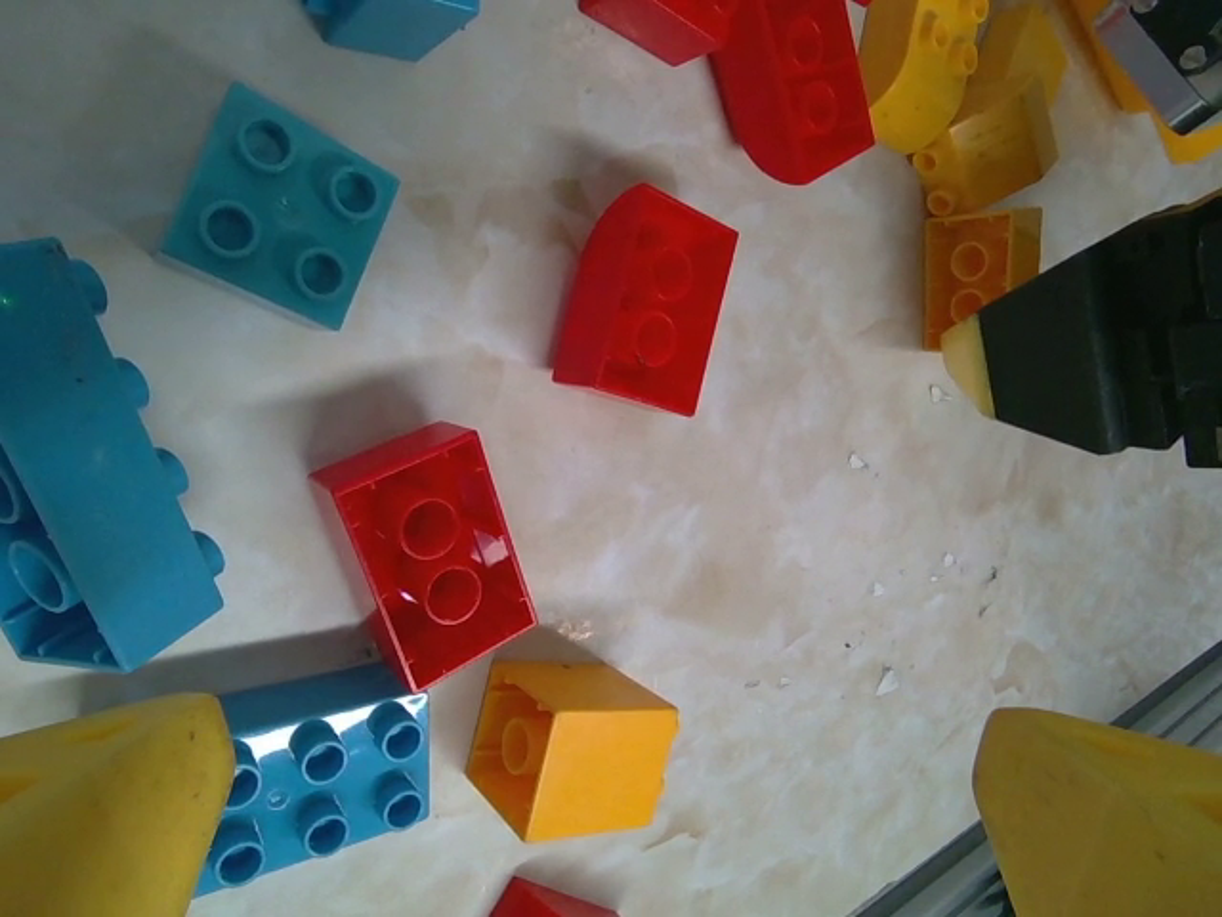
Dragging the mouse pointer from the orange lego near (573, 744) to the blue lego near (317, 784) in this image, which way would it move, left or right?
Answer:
left
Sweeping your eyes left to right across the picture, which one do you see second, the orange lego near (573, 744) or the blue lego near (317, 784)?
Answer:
the orange lego
